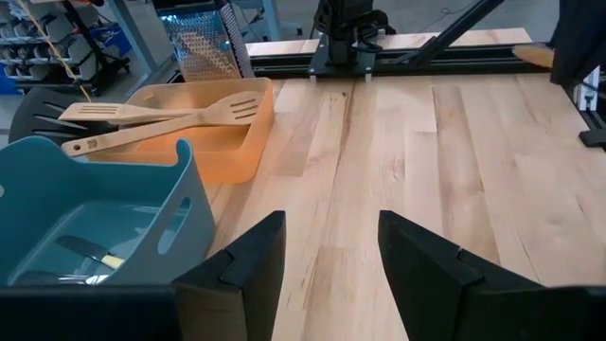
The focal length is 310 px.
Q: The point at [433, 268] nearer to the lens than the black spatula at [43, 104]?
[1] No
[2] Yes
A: 2
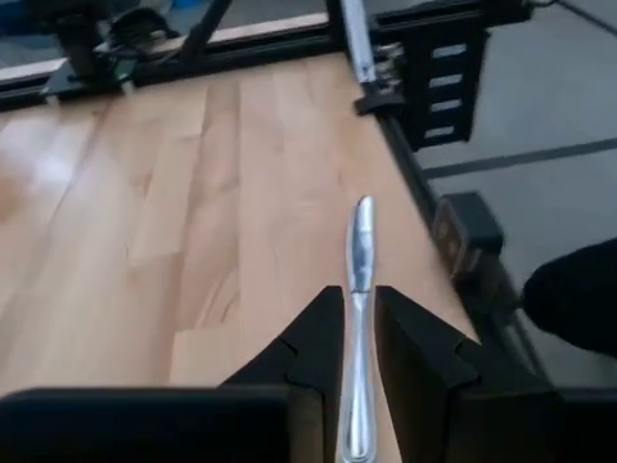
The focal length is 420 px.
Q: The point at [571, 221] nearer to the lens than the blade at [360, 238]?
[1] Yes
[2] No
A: 2
